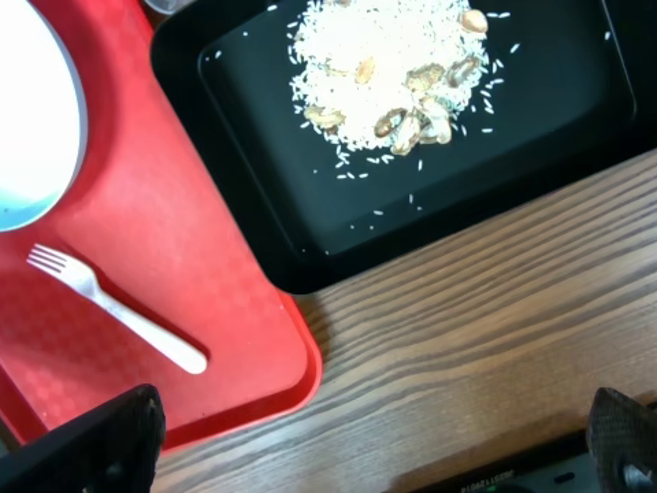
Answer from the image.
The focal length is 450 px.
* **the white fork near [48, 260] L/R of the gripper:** left
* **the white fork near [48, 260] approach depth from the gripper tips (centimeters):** 23.9
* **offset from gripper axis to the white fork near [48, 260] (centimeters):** left: 26.1 / down: 8.5
